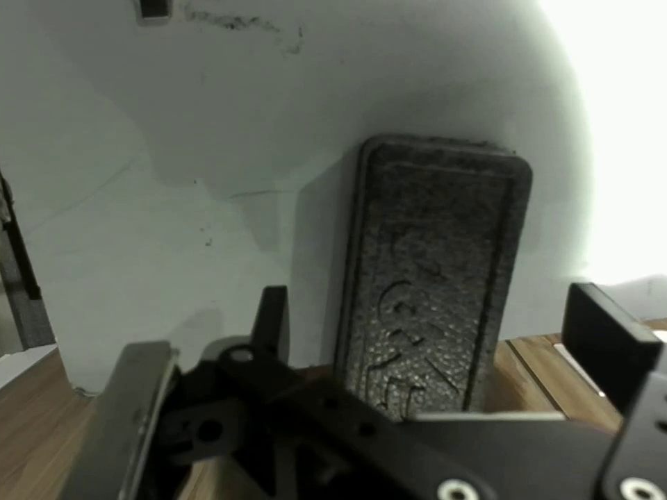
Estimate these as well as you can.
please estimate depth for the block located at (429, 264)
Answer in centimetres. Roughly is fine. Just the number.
16

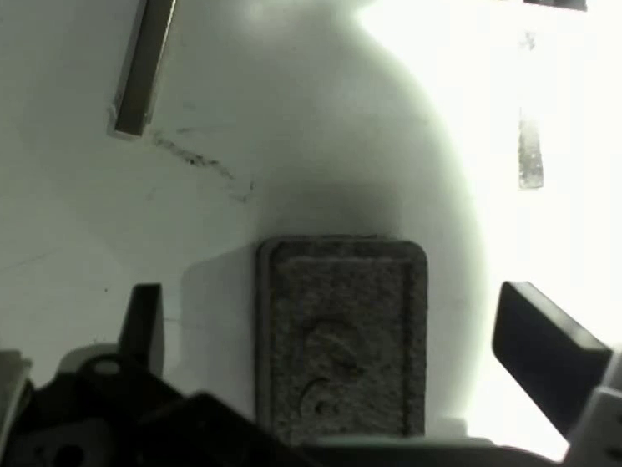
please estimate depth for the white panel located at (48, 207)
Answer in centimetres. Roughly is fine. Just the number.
21

